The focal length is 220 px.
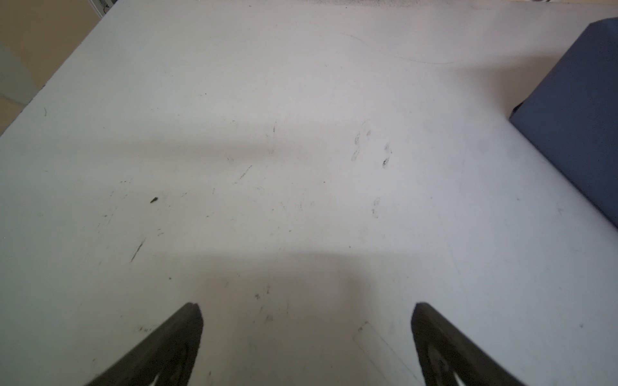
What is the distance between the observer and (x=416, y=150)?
0.585ft

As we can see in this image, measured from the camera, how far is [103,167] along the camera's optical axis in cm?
16.7

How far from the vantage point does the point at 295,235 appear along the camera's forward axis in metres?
0.144

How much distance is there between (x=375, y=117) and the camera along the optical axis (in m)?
0.195

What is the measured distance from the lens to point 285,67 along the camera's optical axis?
22.8 cm

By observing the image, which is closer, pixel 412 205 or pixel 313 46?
pixel 412 205

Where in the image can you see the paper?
[581, 116]

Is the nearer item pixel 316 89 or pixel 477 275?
pixel 477 275

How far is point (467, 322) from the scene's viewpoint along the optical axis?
0.402 feet

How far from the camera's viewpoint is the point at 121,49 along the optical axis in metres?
0.240

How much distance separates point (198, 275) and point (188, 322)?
0.052m

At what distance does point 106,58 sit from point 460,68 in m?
0.382

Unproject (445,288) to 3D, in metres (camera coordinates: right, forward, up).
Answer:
(0.083, 0.130, -0.055)

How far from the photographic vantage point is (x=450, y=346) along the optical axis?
6.9 cm

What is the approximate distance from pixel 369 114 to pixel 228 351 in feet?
0.638

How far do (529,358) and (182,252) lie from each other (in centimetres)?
20.6

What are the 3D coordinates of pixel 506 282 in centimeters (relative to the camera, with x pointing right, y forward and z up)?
(12.1, 13.2, -5.2)

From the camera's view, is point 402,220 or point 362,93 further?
point 362,93
